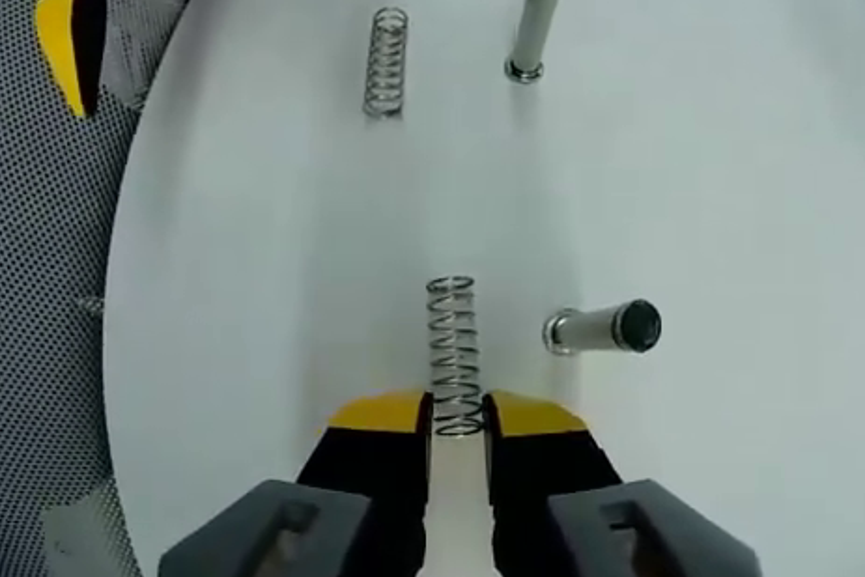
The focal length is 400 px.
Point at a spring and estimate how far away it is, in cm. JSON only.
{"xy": [454, 348], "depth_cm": 13.1}
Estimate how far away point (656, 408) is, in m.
0.124
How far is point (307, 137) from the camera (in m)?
0.157
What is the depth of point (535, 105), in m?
0.163
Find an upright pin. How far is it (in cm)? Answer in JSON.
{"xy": [598, 327], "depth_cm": 9.0}
